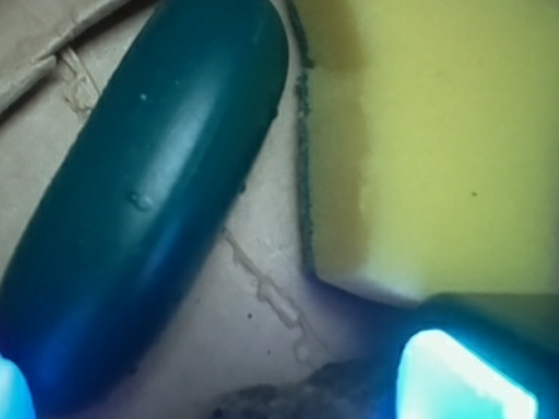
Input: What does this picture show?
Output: A close-up of a smooth, rounded dark teal object and a yellow block that looks like a sponge on a pale surface, with brightly lit gripper tips at the bottom edge.
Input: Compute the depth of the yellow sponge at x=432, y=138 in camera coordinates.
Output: 66 millimeters
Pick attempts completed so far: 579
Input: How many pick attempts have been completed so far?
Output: So far, 579 pick attempts have been completed.
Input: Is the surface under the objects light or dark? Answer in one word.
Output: Light
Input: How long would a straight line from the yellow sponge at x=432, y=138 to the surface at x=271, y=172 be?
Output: 31 millimeters
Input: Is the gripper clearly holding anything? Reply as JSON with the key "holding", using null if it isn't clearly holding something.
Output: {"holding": null}
